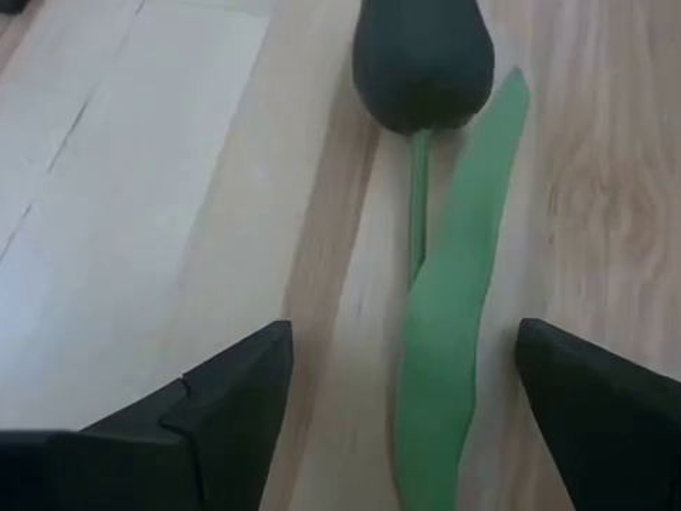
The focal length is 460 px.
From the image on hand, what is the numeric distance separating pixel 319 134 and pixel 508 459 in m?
0.094

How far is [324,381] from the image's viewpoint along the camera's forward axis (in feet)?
0.349

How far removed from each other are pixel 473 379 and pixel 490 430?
12 millimetres

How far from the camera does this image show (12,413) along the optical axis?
0.108 meters

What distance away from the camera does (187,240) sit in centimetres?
12.1

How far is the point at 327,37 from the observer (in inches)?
5.57

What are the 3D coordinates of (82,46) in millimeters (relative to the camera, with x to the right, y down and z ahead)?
(-79, -65, 145)

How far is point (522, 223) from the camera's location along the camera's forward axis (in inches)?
4.60

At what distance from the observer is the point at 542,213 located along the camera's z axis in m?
0.117

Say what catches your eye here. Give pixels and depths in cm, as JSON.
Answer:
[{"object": "dark tulip", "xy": [424, 64], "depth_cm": 10.5}]

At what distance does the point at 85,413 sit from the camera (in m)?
0.107

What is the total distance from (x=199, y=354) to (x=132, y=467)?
0.214 feet

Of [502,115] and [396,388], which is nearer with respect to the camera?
[396,388]

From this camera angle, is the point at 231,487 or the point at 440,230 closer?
the point at 231,487

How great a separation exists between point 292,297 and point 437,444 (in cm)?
4.7

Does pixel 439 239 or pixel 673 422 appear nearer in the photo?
pixel 673 422

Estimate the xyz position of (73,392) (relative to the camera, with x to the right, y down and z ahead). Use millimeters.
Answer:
(-62, 32, 109)

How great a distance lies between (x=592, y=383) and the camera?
0.247 feet
